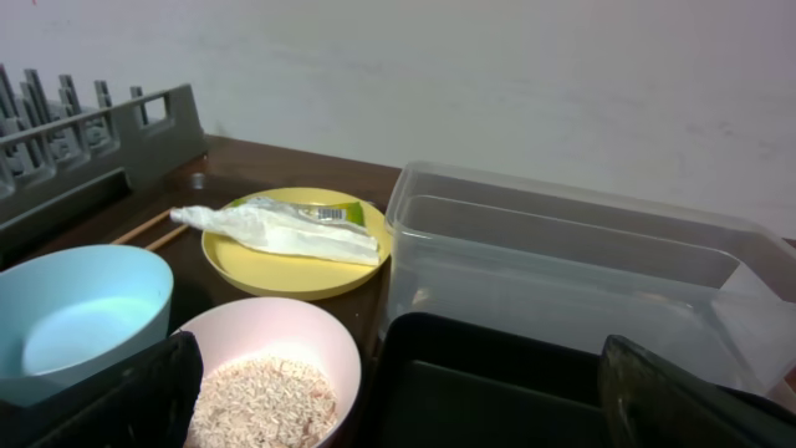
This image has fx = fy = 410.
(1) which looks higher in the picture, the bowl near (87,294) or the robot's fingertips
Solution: the bowl near (87,294)
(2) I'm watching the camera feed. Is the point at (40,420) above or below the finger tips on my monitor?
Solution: below
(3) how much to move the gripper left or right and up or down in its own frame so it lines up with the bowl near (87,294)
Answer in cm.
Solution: left: 23.7 centimetres / down: 10.7 centimetres
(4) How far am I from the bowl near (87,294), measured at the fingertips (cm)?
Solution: ~31.7 centimetres
